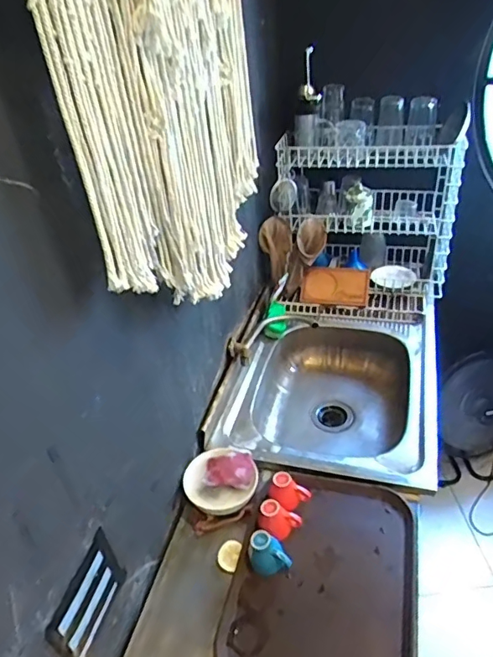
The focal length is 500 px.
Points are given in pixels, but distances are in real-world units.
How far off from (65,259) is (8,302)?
0.103 m

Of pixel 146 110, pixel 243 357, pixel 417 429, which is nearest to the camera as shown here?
pixel 146 110

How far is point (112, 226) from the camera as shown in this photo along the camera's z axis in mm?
581

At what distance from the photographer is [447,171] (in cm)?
135.9

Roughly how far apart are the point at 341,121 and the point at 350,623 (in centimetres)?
118.1

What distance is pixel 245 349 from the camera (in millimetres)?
1221

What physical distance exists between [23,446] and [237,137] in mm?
657

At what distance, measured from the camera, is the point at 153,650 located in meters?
0.806

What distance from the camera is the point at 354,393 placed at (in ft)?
4.533

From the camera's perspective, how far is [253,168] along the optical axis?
0.999 m

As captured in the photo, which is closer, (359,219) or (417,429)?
(417,429)

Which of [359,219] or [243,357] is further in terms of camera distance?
[359,219]

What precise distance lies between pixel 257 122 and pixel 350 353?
2.231 ft

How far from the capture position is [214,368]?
112.8cm

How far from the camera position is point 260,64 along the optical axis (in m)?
1.282

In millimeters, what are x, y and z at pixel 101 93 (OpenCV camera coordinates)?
(-157, -254, 542)

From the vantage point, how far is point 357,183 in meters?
1.395

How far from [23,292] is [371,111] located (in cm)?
110.4

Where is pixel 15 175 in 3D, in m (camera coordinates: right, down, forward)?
(-0.236, -0.156, 0.512)

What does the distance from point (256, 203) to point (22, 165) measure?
0.865 meters

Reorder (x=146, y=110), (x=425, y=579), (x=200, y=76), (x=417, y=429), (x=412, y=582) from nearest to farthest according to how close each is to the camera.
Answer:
(x=146, y=110) < (x=200, y=76) < (x=412, y=582) < (x=417, y=429) < (x=425, y=579)

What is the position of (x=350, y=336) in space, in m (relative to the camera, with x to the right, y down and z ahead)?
(0.294, 0.022, 1.414)
